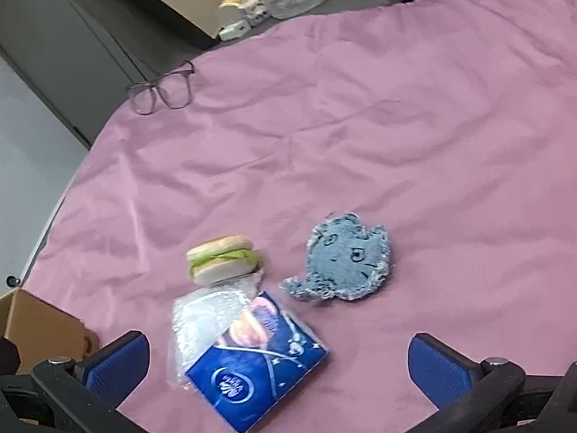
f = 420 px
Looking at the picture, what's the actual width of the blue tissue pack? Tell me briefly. For the blue tissue pack, the width is 51 mm.
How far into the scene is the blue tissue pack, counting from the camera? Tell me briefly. The blue tissue pack sits 228 mm from the camera.
